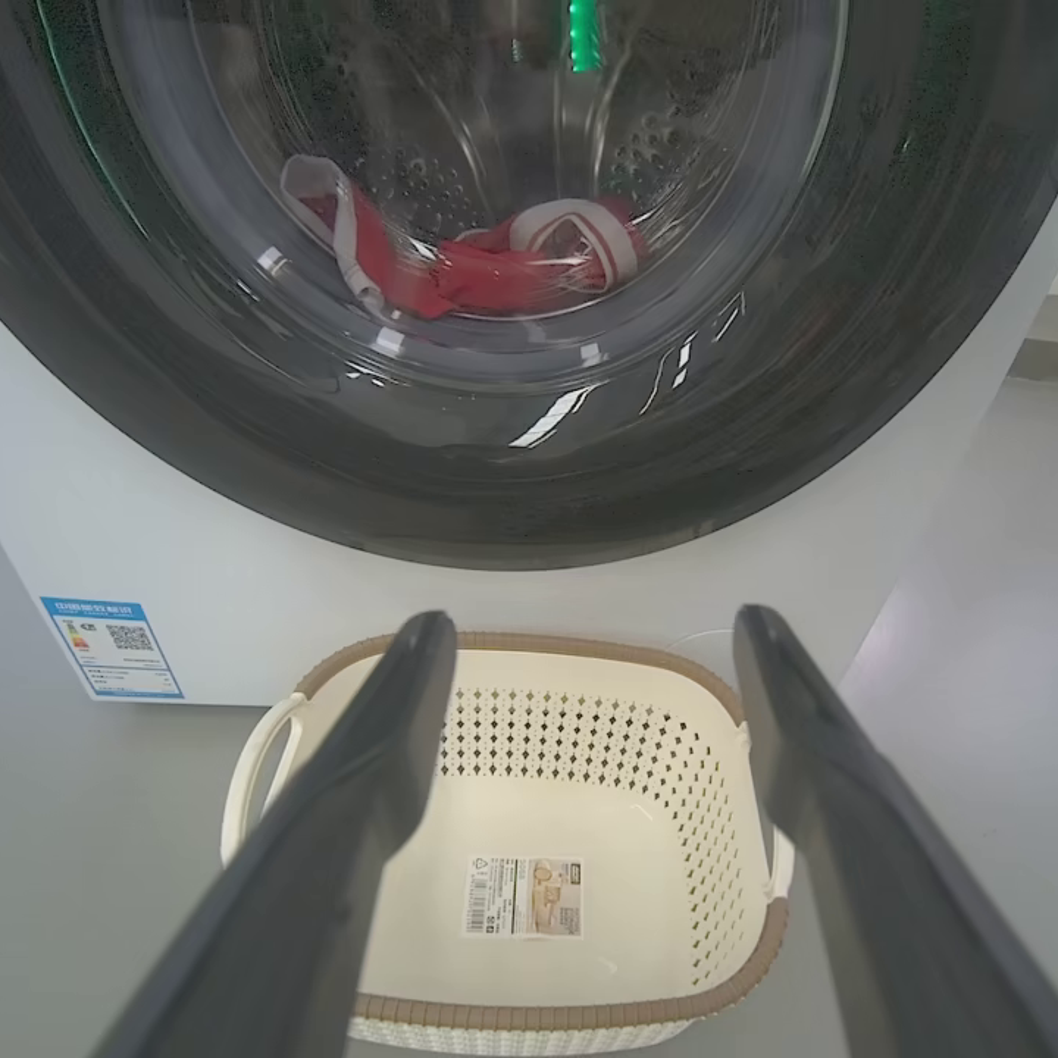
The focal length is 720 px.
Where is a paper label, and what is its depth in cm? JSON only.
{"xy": [525, 898], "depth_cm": 50.7}
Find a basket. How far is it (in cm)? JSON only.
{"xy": [589, 788], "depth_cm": 57.0}
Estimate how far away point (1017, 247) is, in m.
0.305
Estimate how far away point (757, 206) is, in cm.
35.1
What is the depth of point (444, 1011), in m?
0.324
